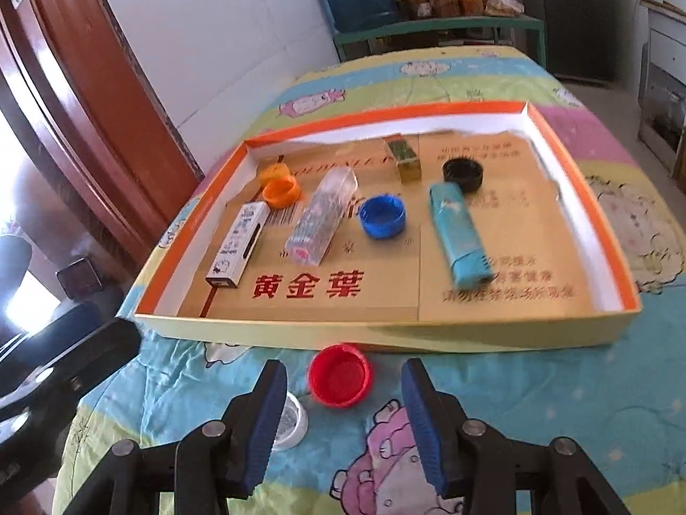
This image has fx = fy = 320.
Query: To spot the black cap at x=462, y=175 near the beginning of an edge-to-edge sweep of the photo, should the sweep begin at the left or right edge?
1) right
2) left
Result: 1) right
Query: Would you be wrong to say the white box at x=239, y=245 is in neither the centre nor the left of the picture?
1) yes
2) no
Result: 1) yes
